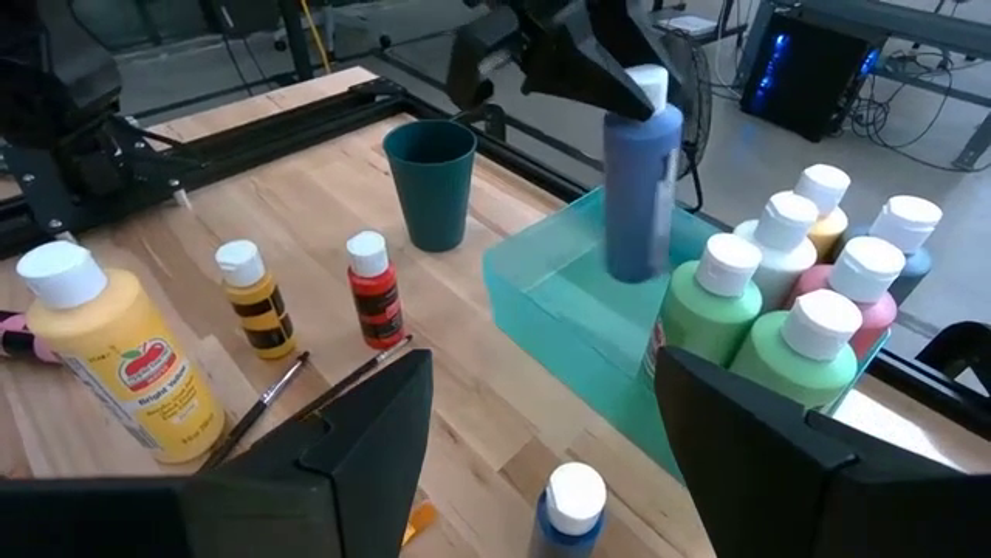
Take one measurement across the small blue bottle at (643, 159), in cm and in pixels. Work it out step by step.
True size ≈ 14.9 cm
Endpoints: (643, 65), (643, 281)
Size in pixels = 281 - 65 = 216 px
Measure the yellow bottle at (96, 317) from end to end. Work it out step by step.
True size ≈ 15.9 cm
Endpoints: (32, 250), (214, 440)
Size in pixels = √((214 - 32)² + (440 - 250)²) = 263 px
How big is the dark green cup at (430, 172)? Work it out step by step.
True size ≈ 12.3 cm
Endpoints: (430, 121), (430, 251)
Size in pixels = 251 - 121 = 130 px
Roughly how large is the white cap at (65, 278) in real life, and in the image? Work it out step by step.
True size ≈ 3.4 cm
Endpoints: (41, 246), (84, 302)
Size in pixels = √((84 - 41)² + (302 - 246)²) = 71 px
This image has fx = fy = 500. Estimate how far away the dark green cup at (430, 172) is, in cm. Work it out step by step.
Distance = focal length · true size / size in pixels = 500 · 12.3 / 130 = 47.3 cm
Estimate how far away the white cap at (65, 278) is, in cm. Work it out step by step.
Distance = focal length · true size / size in pixels = 500 · 3.4 / 71 = 23.9 cm
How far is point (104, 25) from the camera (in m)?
2.846
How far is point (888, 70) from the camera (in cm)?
241.3
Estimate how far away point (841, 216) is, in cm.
32.5
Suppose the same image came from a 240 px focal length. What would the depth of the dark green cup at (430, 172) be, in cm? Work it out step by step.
Distance = focal length · true size / size in pixels = 240 · 12.3 / 130 = 22.7 cm
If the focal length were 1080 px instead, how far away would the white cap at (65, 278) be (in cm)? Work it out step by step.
Distance = focal length · true size / size in pixels = 1080 · 3.4 / 71 = 51.7 cm
